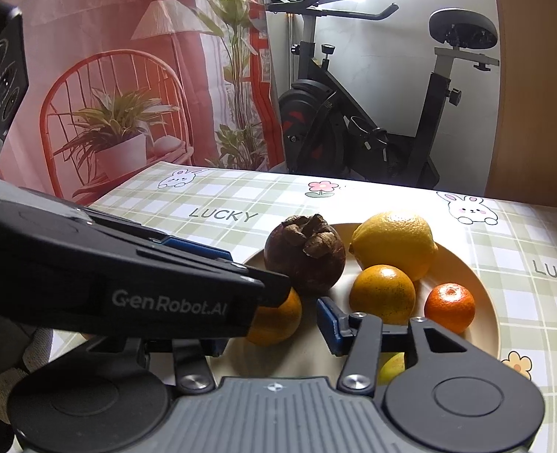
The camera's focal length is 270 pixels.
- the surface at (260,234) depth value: 0.292 m.
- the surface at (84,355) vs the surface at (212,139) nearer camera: The surface at (84,355).
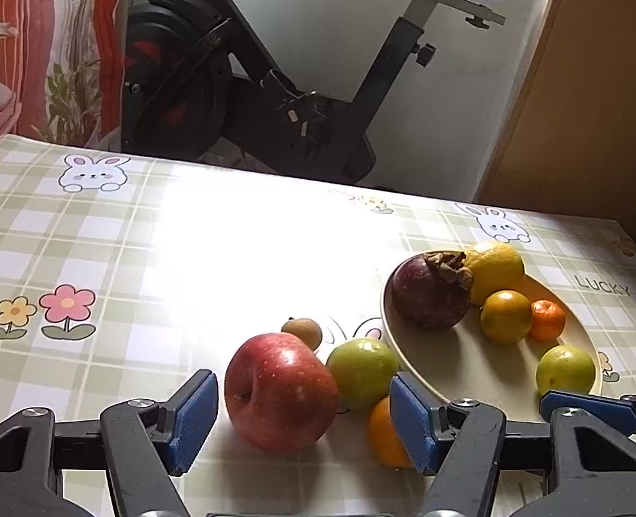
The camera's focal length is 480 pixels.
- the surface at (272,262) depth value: 0.401 m.
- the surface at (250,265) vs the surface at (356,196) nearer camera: The surface at (250,265).
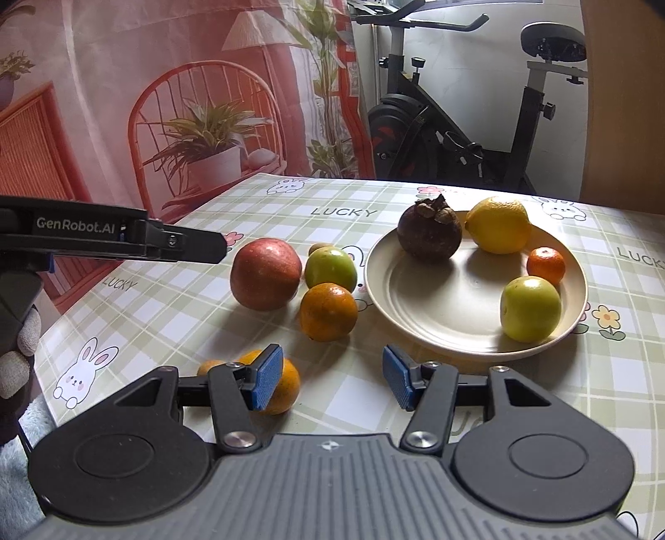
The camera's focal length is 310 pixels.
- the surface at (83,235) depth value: 0.092 m.
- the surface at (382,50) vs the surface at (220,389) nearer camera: The surface at (220,389).
